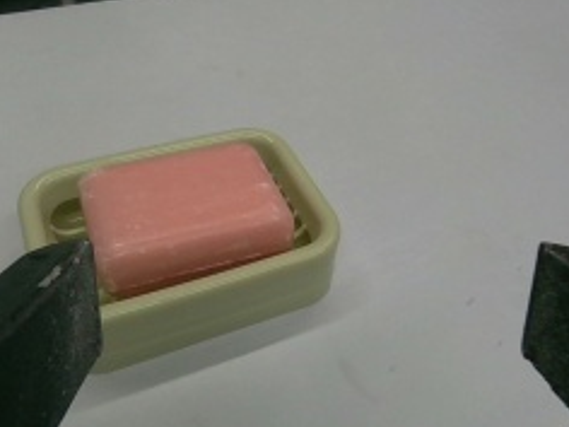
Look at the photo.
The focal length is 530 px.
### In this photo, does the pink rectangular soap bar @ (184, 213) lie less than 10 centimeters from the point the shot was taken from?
nope

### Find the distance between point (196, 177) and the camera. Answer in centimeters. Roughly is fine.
around 21 centimeters

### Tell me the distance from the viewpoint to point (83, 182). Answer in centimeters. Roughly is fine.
around 20 centimeters

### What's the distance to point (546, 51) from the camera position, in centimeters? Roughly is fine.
around 41 centimeters

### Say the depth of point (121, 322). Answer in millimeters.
around 181 millimeters

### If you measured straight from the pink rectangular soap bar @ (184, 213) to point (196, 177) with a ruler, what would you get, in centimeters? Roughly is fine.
around 2 centimeters

